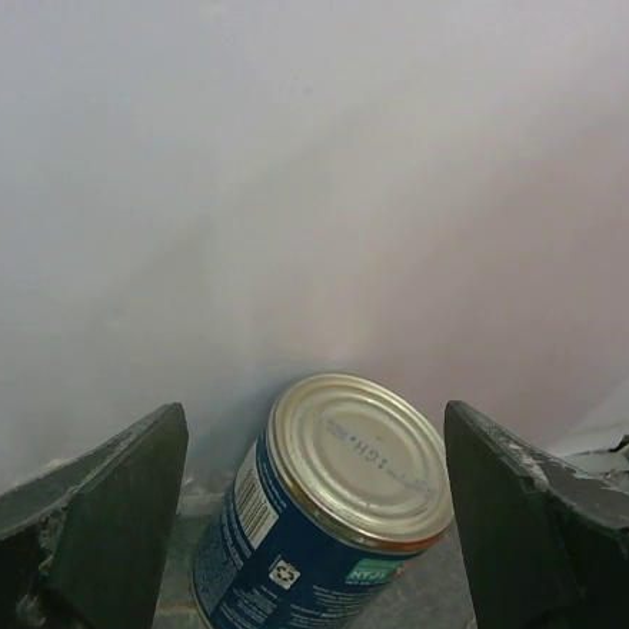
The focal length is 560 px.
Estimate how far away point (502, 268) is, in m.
0.25
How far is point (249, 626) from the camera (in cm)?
23.7
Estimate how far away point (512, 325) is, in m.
0.29
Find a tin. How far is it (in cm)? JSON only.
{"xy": [336, 499], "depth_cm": 19.8}
